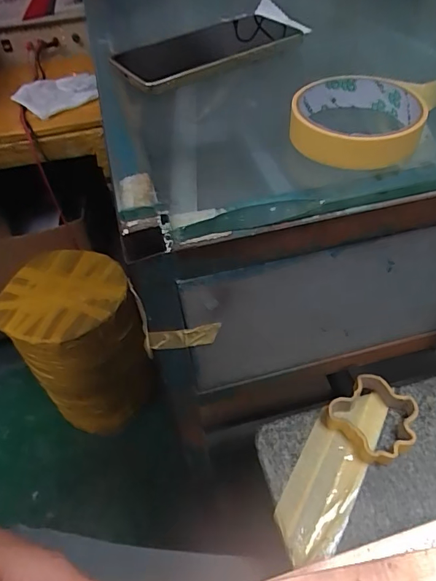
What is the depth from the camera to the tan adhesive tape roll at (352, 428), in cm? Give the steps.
Opposite edges: (334, 399), (395, 458)
Real size across the view ≈ 8.0 cm
Size in pixels = √((395 − 334)² + (458 − 399)²) = 85 px
Focal length ≈ 440 px
Depth = focal length × real size / size in pixels = 440 × 8.0 / 85 = 41.4 cm
